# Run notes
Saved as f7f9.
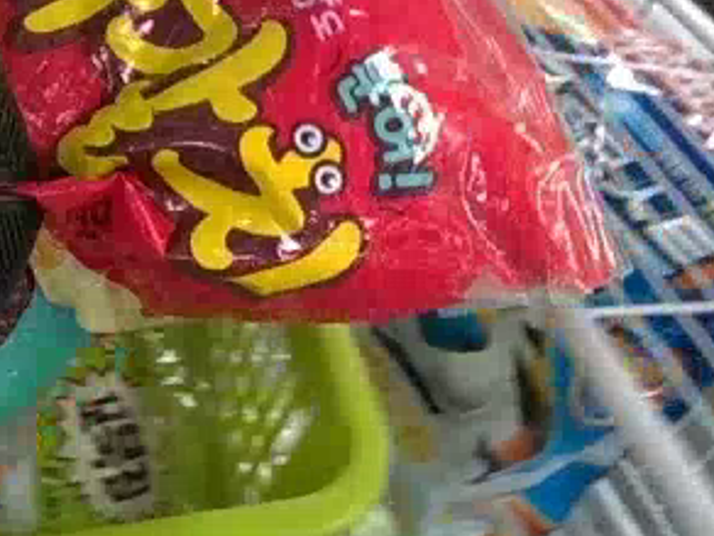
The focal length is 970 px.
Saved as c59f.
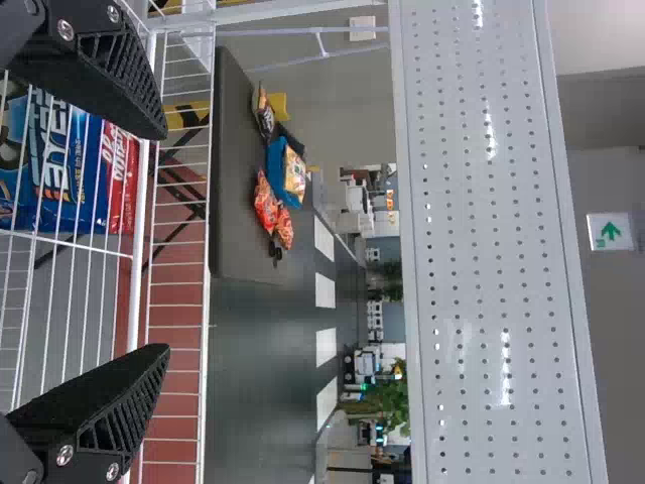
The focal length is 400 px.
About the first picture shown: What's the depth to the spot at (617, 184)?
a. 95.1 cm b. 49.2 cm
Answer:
b
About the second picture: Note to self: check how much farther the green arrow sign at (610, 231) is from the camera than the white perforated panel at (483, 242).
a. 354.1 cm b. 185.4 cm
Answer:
b
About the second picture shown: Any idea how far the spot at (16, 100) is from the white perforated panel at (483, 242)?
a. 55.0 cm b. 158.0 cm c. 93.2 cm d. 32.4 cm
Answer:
a
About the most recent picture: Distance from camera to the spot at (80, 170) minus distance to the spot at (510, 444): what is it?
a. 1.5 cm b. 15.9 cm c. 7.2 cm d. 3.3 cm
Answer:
c
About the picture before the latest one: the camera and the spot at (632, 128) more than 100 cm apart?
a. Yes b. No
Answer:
b
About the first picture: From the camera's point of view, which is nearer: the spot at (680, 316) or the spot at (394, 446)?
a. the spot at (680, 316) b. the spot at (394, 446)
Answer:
a
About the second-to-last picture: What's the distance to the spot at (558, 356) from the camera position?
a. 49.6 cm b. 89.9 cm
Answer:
a
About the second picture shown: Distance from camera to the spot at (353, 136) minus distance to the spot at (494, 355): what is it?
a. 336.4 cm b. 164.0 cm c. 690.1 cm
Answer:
b
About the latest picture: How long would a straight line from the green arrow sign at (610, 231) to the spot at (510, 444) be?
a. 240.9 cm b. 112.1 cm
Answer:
a
